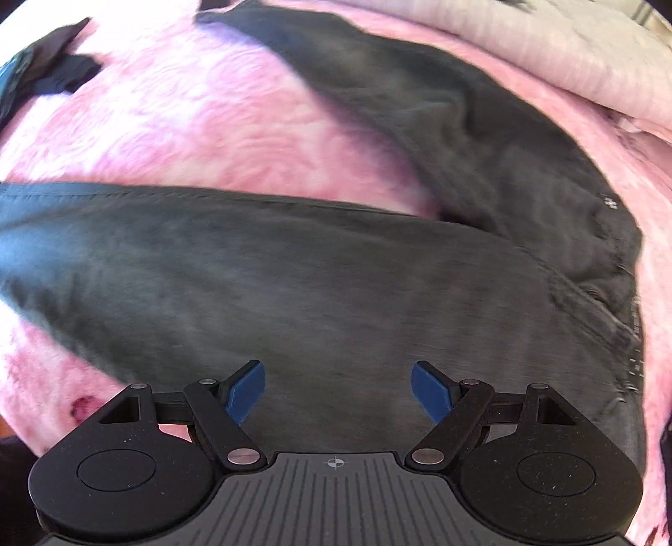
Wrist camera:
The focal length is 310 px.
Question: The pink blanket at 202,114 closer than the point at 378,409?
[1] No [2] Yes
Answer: 1

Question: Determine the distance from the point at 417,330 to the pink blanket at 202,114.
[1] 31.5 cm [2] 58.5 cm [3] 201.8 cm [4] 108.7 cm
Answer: 1

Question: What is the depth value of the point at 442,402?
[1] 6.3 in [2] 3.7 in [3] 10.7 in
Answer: 2

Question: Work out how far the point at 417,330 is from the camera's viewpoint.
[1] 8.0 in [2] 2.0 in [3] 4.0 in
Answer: 1

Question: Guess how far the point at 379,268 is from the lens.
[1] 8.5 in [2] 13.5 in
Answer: 1

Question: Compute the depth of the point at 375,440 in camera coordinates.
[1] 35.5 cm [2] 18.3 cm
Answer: 2

